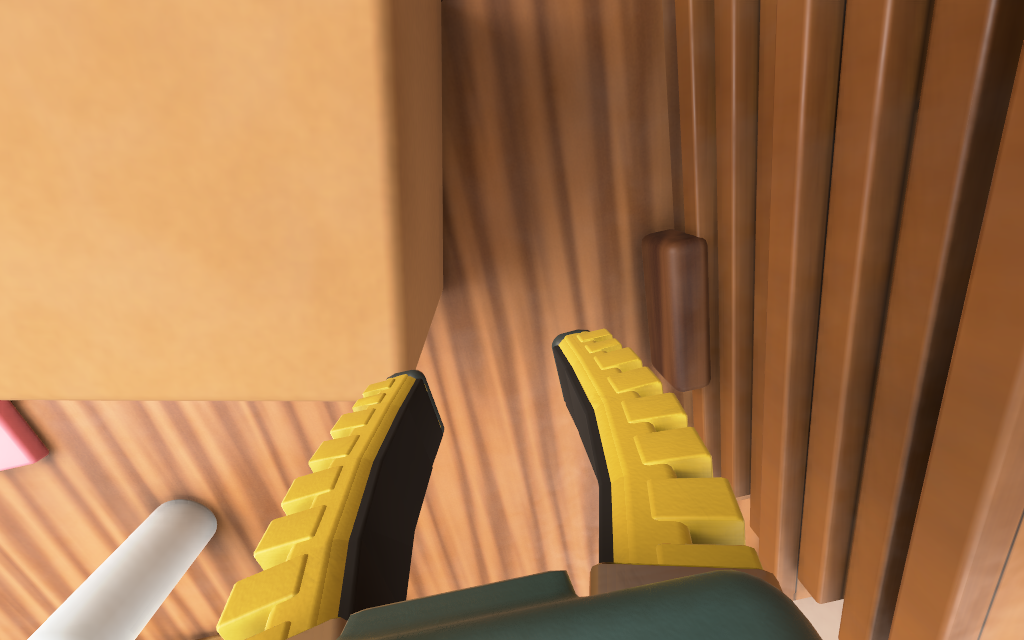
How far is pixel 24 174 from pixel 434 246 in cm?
20.5

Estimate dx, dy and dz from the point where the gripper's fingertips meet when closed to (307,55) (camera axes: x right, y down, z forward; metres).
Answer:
(-0.073, -0.127, 0.008)

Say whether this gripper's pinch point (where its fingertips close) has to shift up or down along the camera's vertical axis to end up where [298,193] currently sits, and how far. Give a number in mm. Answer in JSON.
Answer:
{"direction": "up", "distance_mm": 80}

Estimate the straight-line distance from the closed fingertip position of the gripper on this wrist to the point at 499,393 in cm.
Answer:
32.3

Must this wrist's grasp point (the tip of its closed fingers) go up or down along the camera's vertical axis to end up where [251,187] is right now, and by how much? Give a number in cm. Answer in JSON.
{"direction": "up", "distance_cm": 8.2}

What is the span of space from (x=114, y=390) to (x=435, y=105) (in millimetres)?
263

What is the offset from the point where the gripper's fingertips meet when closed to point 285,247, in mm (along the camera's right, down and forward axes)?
(-95, -58, 32)

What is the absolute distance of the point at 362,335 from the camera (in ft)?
0.611

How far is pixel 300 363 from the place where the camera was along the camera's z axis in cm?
18.9

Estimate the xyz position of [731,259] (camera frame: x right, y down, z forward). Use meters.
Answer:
(0.187, -0.052, 0.326)

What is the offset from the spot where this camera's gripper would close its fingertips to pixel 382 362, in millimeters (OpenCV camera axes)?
(-59, -5, 54)

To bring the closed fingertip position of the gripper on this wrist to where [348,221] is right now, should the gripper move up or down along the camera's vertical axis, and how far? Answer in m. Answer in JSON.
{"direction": "up", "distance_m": 0.069}

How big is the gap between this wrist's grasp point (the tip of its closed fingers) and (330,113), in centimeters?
12.9

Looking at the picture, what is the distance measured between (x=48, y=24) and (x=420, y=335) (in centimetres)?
19.1

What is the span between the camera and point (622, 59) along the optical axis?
34.7cm

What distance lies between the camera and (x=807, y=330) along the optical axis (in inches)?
10.07

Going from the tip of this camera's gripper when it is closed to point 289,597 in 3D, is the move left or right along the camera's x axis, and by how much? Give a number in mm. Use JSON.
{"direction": "left", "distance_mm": 32}

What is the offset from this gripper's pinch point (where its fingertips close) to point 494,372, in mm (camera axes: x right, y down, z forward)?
(-15, 35, 307)

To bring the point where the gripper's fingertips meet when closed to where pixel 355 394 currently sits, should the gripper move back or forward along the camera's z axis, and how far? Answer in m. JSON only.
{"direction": "forward", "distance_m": 0.059}

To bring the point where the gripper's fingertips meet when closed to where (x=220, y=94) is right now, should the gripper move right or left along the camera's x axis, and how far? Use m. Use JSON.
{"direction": "left", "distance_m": 0.107}
